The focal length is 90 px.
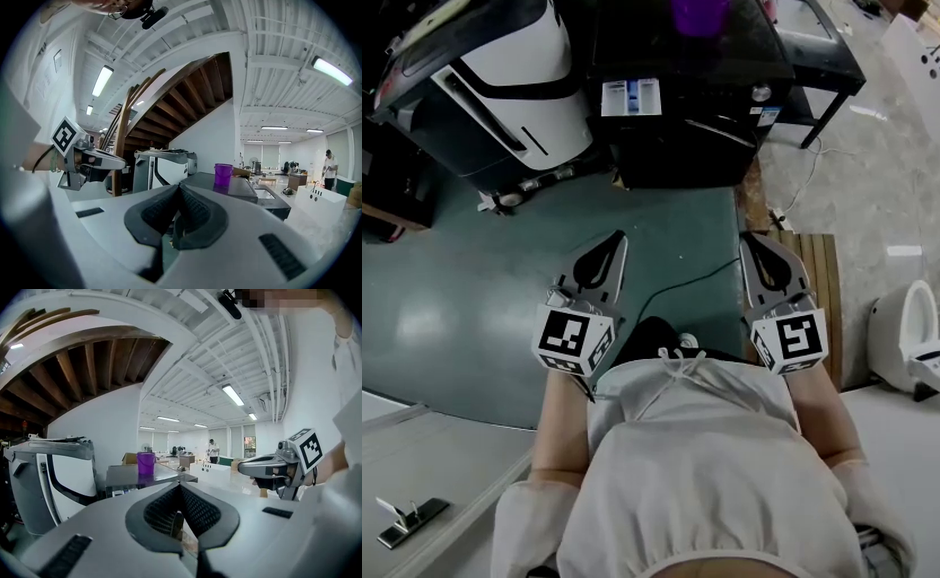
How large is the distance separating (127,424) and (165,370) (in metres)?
1.334

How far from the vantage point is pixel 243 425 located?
4.952 m

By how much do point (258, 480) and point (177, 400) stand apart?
3.352 meters

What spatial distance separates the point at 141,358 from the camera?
1.177 metres

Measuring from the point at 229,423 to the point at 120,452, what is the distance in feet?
18.208

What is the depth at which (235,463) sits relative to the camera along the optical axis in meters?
4.264

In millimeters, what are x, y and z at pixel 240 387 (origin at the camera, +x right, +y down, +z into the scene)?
(1380, -1068, 1840)

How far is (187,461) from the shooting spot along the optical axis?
5012 millimetres

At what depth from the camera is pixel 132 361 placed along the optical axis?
3.966ft

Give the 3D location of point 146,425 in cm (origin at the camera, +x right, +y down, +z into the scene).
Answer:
(-212.8, -51.8, 550.4)

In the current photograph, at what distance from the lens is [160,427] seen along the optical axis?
5739 millimetres

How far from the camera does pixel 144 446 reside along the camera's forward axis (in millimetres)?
5806

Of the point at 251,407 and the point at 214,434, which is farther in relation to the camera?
the point at 214,434

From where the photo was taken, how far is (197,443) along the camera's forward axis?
5.627 m

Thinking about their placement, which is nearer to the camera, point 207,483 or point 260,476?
point 260,476

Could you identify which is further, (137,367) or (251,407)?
(251,407)

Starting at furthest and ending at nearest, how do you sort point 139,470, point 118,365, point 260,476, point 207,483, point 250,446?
point 250,446 → point 207,483 → point 118,365 → point 139,470 → point 260,476

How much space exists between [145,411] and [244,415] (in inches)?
187.64

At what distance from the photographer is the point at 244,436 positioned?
4967mm

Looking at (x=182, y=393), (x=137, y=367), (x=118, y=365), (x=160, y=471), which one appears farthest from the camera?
(x=182, y=393)

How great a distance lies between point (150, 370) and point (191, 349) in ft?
3.146

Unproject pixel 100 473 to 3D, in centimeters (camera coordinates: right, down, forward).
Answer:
(-154.4, 77.8, 138.5)

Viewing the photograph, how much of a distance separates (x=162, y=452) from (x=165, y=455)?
30.8 centimetres
